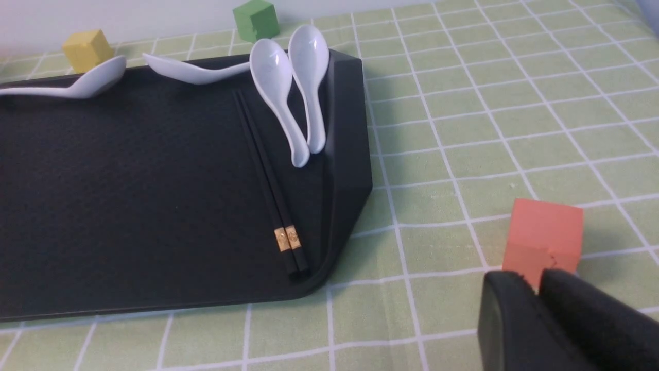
Relative to the camera, the orange cube at pixel x=545, y=234 sits at a depth of 9.9 in.
From the look of it, point x=582, y=147 is 13.5 in from the camera.
Checking point x=369, y=278 against point x=316, y=46, the farther from the camera turns out to be point x=316, y=46.
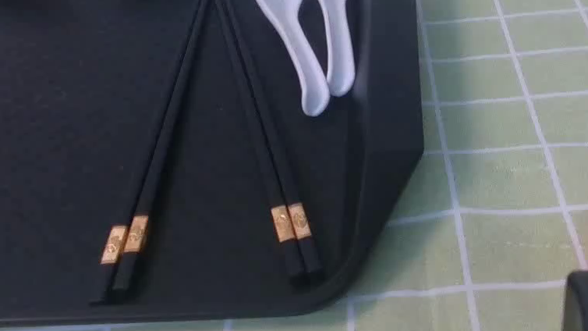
Relative to the camera, point x=82, y=260 sits at a depth of 12.7 in.
From the look of it, point x=547, y=126 is 13.3 in from the camera.
Checking point x=233, y=265 against point x=76, y=199, the farther from the camera turns out to be point x=76, y=199.
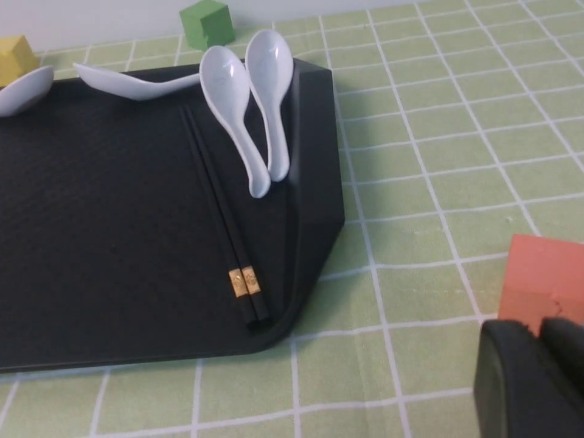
Relative to the camera, point x=246, y=173 sits at a depth of 15.4 in.
From the look of it, the orange cube at pixel x=546, y=276 is 9.8 in from the camera.
Checking point x=137, y=18 against point x=399, y=91, the farther from the camera turns out to be point x=137, y=18.
